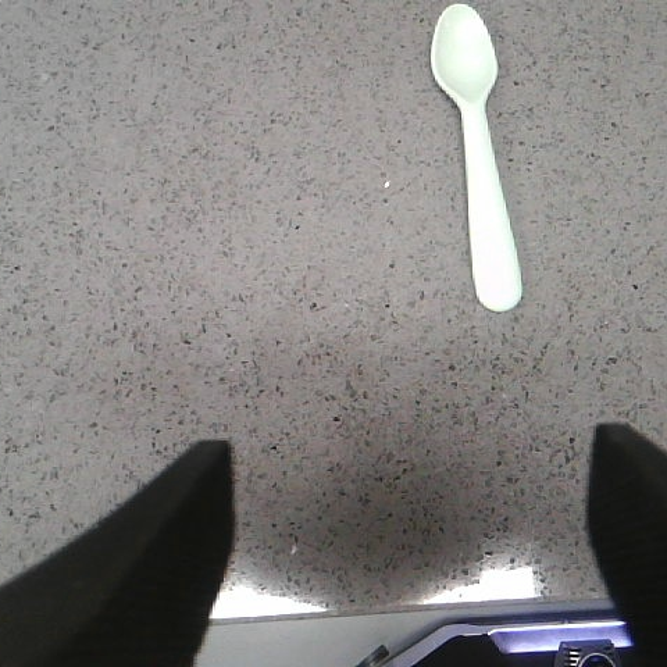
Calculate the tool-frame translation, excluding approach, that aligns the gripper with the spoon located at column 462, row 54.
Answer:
Right: 30 millimeters / up: 61 millimeters.
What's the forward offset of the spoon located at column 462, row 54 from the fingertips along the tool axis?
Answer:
Around 259 millimeters.
